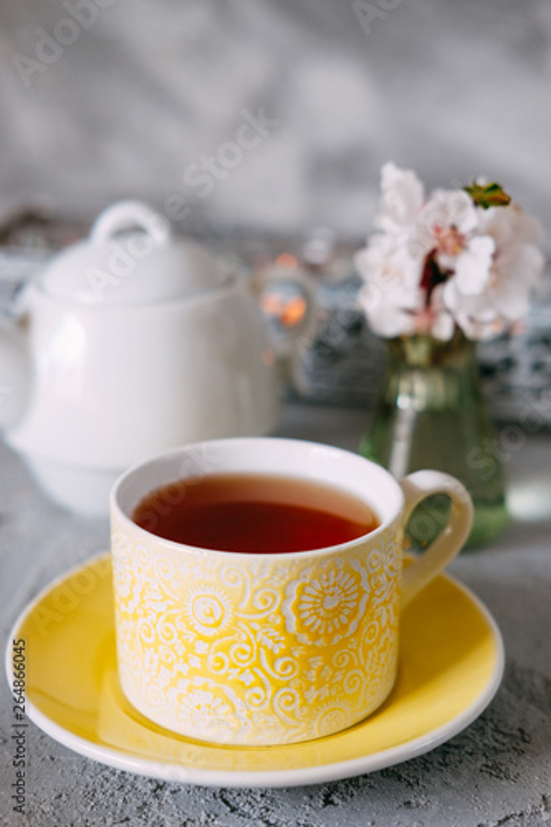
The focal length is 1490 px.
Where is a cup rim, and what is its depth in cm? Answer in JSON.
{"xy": [242, 553], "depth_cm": 44.7}
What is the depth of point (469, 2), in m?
0.73
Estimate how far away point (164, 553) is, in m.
0.44
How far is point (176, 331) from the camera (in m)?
0.58
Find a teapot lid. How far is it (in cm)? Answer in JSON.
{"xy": [131, 262], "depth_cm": 58.7}
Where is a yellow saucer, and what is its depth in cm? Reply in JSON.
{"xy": [146, 748], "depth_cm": 43.9}
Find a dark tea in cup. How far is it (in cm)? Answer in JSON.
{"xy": [253, 513], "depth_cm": 49.0}
